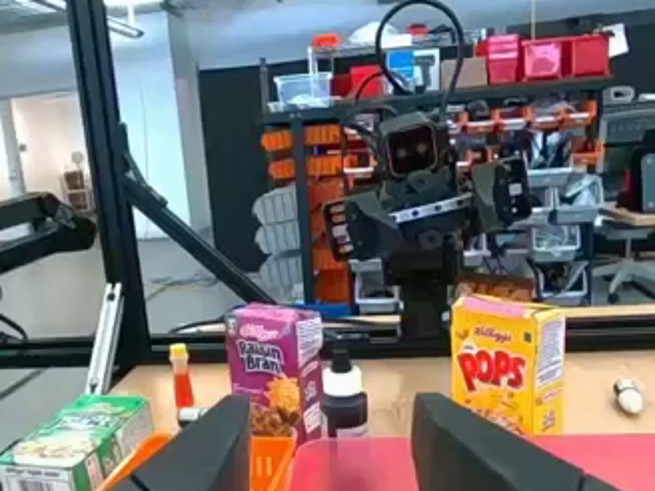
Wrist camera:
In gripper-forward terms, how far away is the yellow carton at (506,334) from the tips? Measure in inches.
13.4 inches

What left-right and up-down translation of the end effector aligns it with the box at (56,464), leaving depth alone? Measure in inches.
left by 6.6 inches and down by 8.6 inches

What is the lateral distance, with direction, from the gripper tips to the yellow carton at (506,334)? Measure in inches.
right by 6.4 inches

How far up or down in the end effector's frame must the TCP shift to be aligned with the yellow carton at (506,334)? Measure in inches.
down by 5.0 inches

